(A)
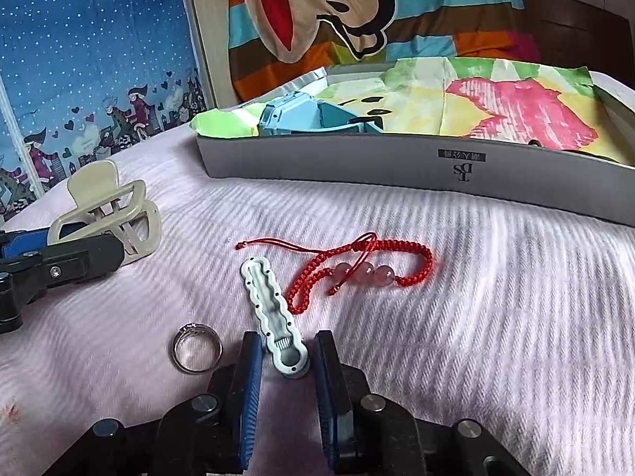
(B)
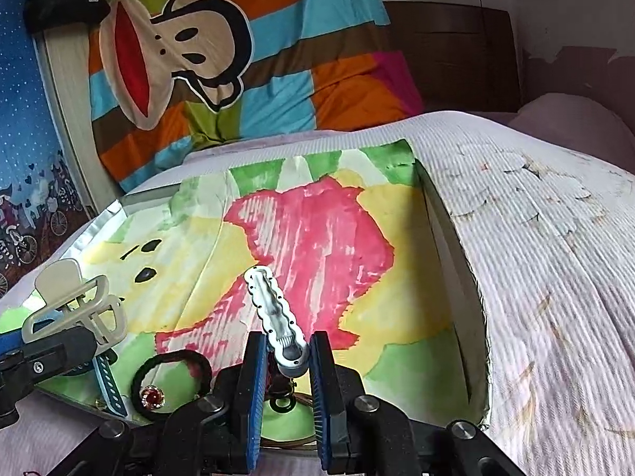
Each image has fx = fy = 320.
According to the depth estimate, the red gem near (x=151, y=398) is 6.6 in from the camera.
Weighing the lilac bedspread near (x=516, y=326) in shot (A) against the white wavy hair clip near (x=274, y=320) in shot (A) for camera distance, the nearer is the lilac bedspread.
